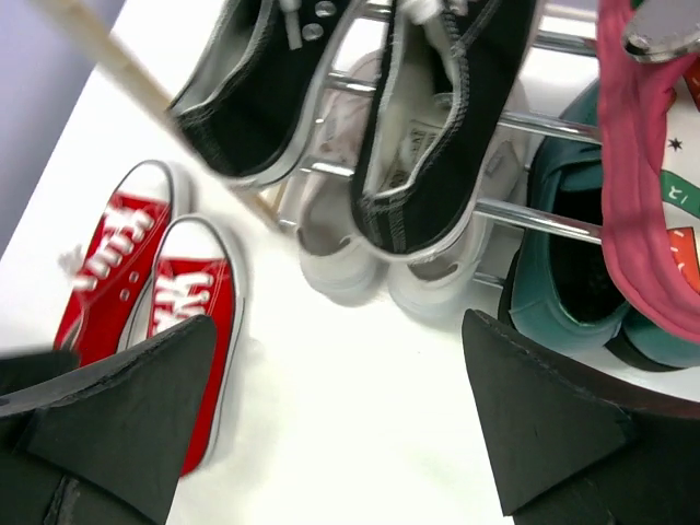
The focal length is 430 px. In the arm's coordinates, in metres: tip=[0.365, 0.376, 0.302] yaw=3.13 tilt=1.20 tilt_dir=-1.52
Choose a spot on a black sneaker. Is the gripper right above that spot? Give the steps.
Black sneaker: pixel (417, 179)
Going straight down, the gripper lands at: (391, 375)
Offset right in the picture ≈ 0.030 m
Offset up in the picture ≈ 0.055 m
Picture right, in the arm's axes = (cos(yaw), sin(yaw)) = (cos(3.13), sin(3.13)) = (-1.000, 0.012)
Picture up, in the arm's axes = (-sin(yaw), cos(yaw)) = (-0.012, -1.000)
Move = offset right * picture right + offset up * picture up = 0.030 * (-1.000, 0.012) + 0.055 * (-0.012, -1.000) = (-0.031, -0.055) m
Goal = tip + move = (0.365, 0.376) + (-0.031, -0.055) = (0.334, 0.321) m
Length of the move = sqrt((-0.031)^2 + (-0.055)^2) = 0.063 m
Lined up (within 0.02 m)? 0.063 >= 0.02, so no
